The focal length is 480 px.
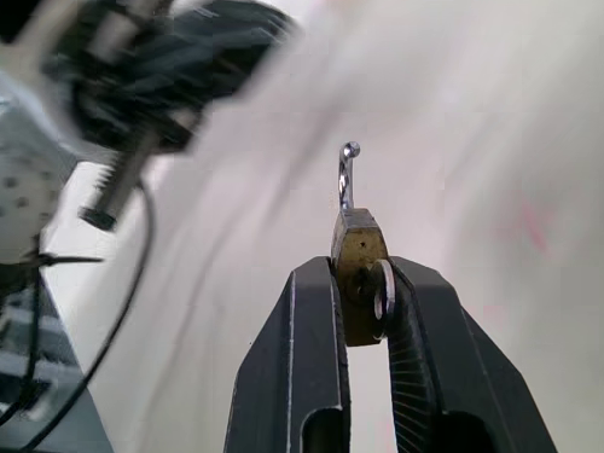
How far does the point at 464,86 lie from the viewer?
0.23 m

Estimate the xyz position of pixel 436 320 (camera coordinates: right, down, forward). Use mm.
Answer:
(20, 14, 72)

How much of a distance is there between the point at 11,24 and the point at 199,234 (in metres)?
0.19

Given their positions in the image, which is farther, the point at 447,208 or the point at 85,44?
the point at 447,208

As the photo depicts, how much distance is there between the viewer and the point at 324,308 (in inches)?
2.94

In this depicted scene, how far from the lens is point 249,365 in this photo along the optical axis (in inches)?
2.64

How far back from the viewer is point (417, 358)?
0.221 feet

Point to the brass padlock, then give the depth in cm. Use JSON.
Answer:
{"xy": [359, 274], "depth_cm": 9.2}

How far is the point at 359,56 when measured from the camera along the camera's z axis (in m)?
0.30

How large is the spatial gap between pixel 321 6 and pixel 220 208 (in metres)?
0.16

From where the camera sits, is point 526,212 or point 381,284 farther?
point 526,212

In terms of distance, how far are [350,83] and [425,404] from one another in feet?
0.84

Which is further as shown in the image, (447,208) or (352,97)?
(352,97)

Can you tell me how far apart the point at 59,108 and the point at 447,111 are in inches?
6.74

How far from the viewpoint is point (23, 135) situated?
0.730 feet

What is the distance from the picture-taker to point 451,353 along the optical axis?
0.218 feet

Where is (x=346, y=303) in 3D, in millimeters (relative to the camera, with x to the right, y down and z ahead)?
(8, 15, 91)

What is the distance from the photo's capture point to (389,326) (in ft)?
0.27
